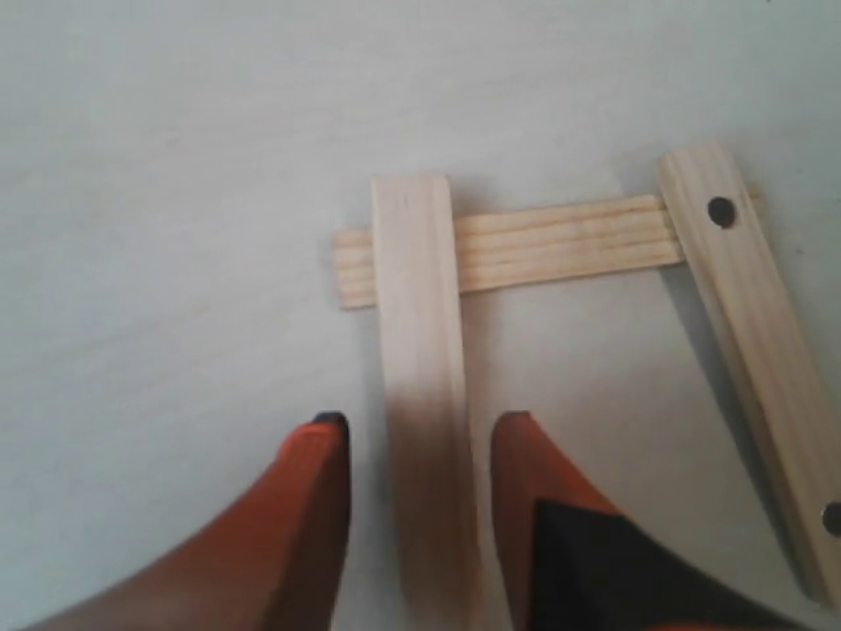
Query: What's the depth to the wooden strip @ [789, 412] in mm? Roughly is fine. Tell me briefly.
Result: I'd say 142 mm.
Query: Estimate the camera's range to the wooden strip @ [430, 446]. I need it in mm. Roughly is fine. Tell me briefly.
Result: Looks like 127 mm.
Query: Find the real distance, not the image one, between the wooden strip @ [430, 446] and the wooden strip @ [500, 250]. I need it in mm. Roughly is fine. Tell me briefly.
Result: Around 47 mm, point to point.
